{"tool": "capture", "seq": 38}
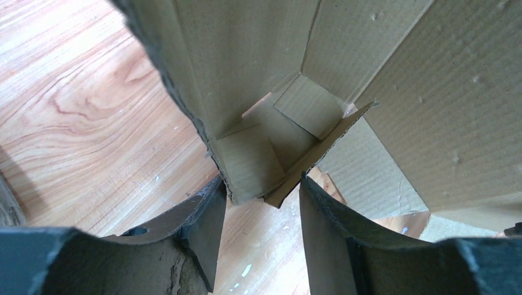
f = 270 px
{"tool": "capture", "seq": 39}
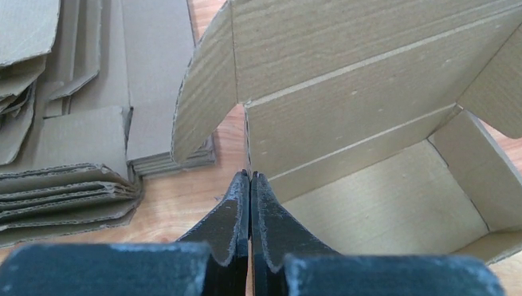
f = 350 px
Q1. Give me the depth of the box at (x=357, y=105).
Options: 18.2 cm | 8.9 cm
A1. 18.2 cm

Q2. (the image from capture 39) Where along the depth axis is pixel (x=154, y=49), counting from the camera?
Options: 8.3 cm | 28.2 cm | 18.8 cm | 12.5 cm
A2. 28.2 cm

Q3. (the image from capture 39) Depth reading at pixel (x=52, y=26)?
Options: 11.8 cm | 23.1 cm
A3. 23.1 cm

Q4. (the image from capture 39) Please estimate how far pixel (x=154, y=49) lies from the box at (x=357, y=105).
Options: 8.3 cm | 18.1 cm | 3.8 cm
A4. 18.1 cm

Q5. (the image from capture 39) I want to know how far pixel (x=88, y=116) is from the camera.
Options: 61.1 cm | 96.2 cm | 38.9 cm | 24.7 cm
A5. 24.7 cm

